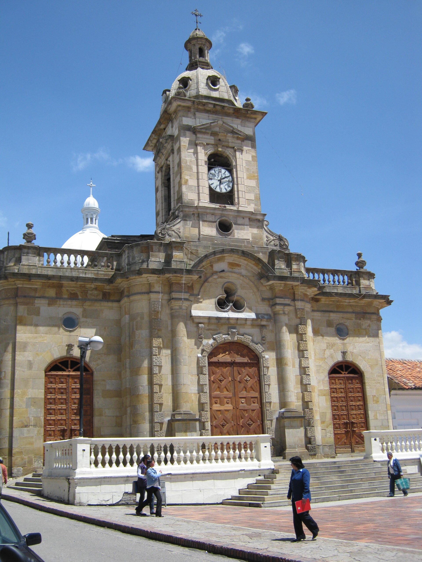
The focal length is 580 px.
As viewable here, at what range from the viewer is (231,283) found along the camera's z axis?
22.0m

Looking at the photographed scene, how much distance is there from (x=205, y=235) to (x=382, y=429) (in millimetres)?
10787

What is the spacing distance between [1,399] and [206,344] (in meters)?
7.22

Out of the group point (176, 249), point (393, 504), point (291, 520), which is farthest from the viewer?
point (176, 249)

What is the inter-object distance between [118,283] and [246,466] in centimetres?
811

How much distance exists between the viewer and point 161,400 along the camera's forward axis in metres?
19.7

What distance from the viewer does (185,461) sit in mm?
16844

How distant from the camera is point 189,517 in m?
12.7

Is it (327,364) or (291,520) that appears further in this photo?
(327,364)

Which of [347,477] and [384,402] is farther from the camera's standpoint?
[384,402]

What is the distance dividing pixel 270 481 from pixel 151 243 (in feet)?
30.5

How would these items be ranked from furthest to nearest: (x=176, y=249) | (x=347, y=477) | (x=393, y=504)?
(x=176, y=249) → (x=347, y=477) → (x=393, y=504)

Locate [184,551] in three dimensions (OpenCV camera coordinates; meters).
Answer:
(-0.41, 4.19, 8.98)

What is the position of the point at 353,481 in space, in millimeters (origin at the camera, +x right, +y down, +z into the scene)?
(4197, 5916, 17078)

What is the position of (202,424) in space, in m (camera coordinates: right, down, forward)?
(-0.31, 4.96, 20.08)

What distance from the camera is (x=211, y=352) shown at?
69.5ft

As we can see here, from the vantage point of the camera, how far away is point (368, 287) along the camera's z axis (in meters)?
25.2

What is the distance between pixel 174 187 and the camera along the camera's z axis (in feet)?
78.5

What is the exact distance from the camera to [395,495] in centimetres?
1631

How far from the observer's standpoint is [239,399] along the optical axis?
21047 mm

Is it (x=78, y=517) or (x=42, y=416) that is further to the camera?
(x=42, y=416)

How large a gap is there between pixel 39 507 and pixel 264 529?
643 cm

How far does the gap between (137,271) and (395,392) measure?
46.7 ft
